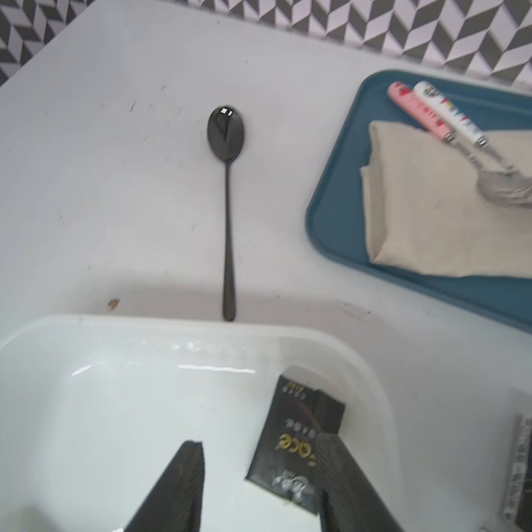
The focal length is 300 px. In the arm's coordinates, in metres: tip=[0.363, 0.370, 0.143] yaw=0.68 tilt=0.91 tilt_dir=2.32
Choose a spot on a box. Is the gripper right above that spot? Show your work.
Box: pixel (70, 415)
Where the gripper would land: (255, 436)
Offset right in the image ≈ -0.141 m
Offset up in the image ≈ 0.011 m
Image right, in the arm's axes = (cos(yaw), sin(yaw)) = (cos(0.68), sin(0.68)) = (0.778, 0.629)
Image up, in the arm's axes = (-sin(yaw), cos(yaw)) = (-0.629, 0.778)
Move = offset right × image right + offset up × image up = -0.141 × (0.778, 0.629) + 0.011 × (-0.629, 0.778) = (-0.117, -0.080) m
Goal = tip + move = (0.363, 0.370) + (-0.117, -0.080) = (0.246, 0.290) m
Length of the move = √((-0.117)² + (-0.080)²) = 0.142 m
Lined up (within 0.02 m)? 0.142 ≥ 0.02, so no
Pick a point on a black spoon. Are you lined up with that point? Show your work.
Black spoon: pixel (226, 207)
Where the gripper would land: (255, 436)
Offset right in the image ≈ -0.024 m
Offset up in the image ≈ 0.177 m
Image right, in the arm's axes = (cos(yaw), sin(yaw)) = (cos(0.68), sin(0.68)) = (0.778, 0.629)
Image up, in the arm's axes = (-sin(yaw), cos(yaw)) = (-0.629, 0.778)
Move = offset right × image right + offset up × image up = -0.024 × (0.778, 0.629) + 0.177 × (-0.629, 0.778) = (-0.130, 0.123) m
Goal = tip + move = (0.363, 0.370) + (-0.130, 0.123) = (0.233, 0.493) m
Length of the move = √((-0.130)² + 0.123²) = 0.179 m
Lined up (within 0.02 m)? 0.179 ≥ 0.02, so no
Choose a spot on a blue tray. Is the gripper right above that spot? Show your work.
Blue tray: pixel (531, 317)
Where the gripper would land: (255, 436)
Offset right in the image ≈ 0.201 m
Offset up in the image ≈ 0.073 m
Image right, in the arm's axes = (cos(yaw), sin(yaw)) = (cos(0.68), sin(0.68)) = (0.778, 0.629)
Image up, in the arm's axes = (-sin(yaw), cos(yaw)) = (-0.629, 0.778)
Move = offset right × image right + offset up × image up = 0.201 × (0.778, 0.629) + 0.073 × (-0.629, 0.778) = (0.110, 0.183) m
Goal = tip + move = (0.363, 0.370) + (0.110, 0.183) = (0.473, 0.553) m
Length of the move = √(0.110² + 0.183²) = 0.214 m
Lined up (within 0.02 m)? 0.214 ≥ 0.02, so no
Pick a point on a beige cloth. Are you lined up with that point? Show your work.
Beige cloth: pixel (439, 221)
Where the gripper would land: (255, 436)
Offset right in the image ≈ 0.144 m
Offset up in the image ≈ 0.140 m
Image right, in the arm's axes = (cos(yaw), sin(yaw)) = (cos(0.68), sin(0.68)) = (0.778, 0.629)
Image up, in the arm's axes = (-sin(yaw), cos(yaw)) = (-0.629, 0.778)
Move = offset right × image right + offset up × image up = 0.144 × (0.778, 0.629) + 0.140 × (-0.629, 0.778) = (0.024, 0.199) m
Goal = tip + move = (0.363, 0.370) + (0.024, 0.199) = (0.387, 0.569) m
Length of the move = √(0.024² + 0.199²) = 0.200 m
Lined up (within 0.02 m)? 0.200 ≥ 0.02, so no
